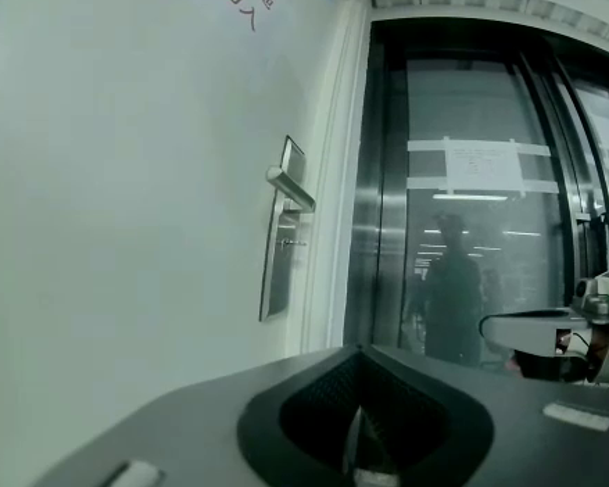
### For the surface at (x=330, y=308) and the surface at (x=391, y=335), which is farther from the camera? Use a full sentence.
Of the two, the surface at (x=330, y=308) and the surface at (x=391, y=335), the farther is the surface at (x=391, y=335).

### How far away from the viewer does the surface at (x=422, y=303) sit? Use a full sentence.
The photo places the surface at (x=422, y=303) at a depth of 65.8 centimetres.

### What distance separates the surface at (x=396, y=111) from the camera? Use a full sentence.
The surface at (x=396, y=111) is at a depth of 81.0 centimetres.

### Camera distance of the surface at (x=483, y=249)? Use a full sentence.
The range from the camera to the surface at (x=483, y=249) is 57.6 centimetres.

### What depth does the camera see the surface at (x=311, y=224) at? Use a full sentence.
From where the picture was taken, the surface at (x=311, y=224) is about 42.8 centimetres away.

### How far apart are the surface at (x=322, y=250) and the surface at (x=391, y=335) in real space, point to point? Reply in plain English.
Straight-line distance, the surface at (x=322, y=250) to the surface at (x=391, y=335): 48.1 centimetres.

